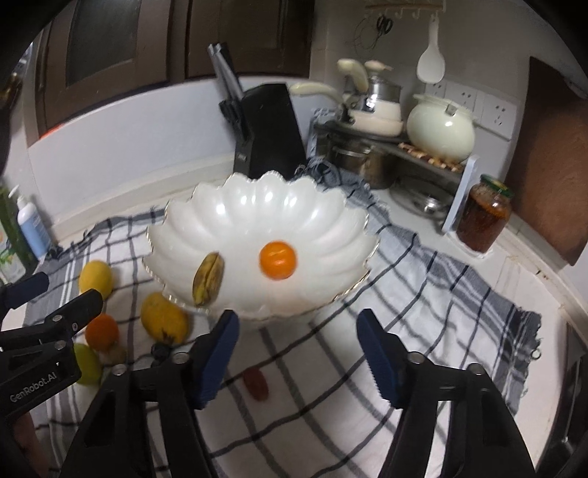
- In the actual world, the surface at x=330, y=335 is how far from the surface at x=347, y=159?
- approx. 0.402 m
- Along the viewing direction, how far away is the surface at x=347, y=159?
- approx. 0.483 m
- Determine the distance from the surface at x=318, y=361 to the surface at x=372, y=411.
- approx. 0.076 m
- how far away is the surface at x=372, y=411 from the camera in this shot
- approx. 0.166 m
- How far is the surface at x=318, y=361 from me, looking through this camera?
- approx. 0.207 m
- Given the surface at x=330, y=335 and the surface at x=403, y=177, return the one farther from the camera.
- the surface at x=403, y=177
